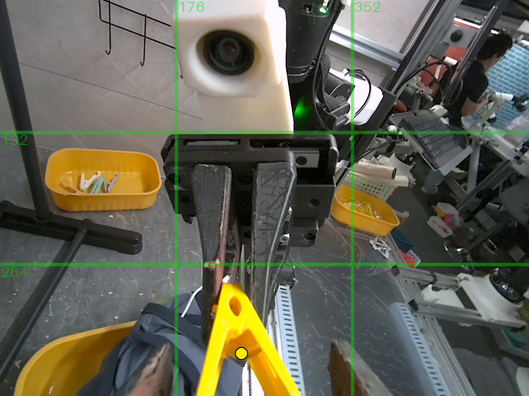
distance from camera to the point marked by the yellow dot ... 0.098 m
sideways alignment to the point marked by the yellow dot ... left: 0.003 m
